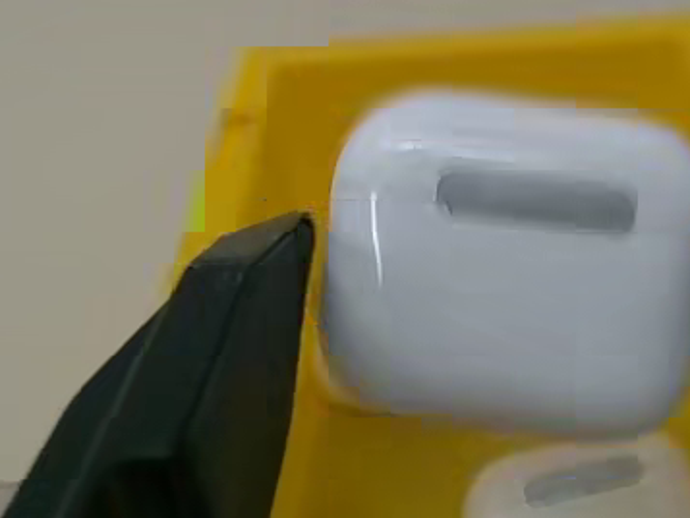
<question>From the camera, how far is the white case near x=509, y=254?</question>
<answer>88 millimetres</answer>
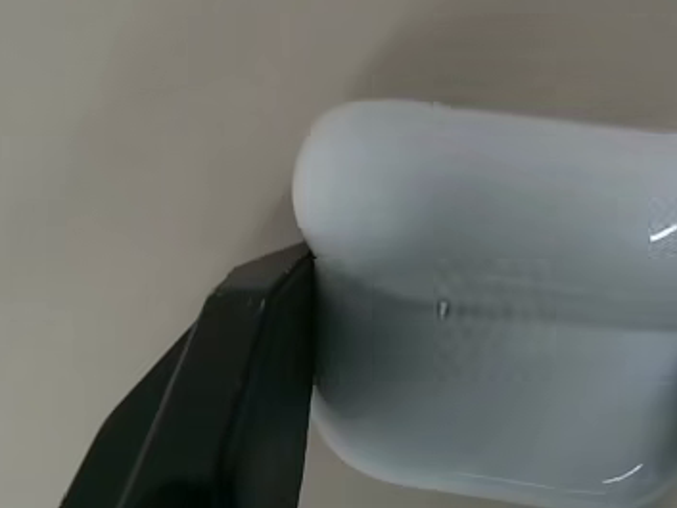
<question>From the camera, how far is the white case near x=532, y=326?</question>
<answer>83 millimetres</answer>
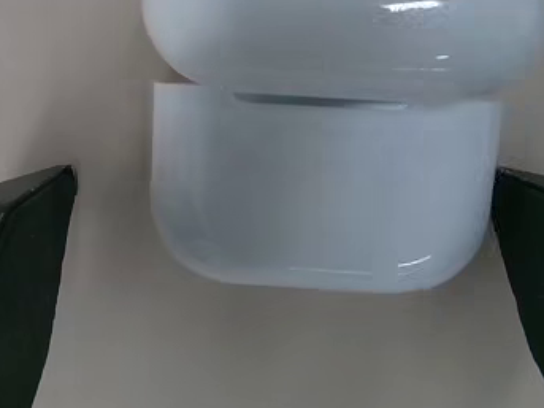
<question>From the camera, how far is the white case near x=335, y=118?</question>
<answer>80 millimetres</answer>
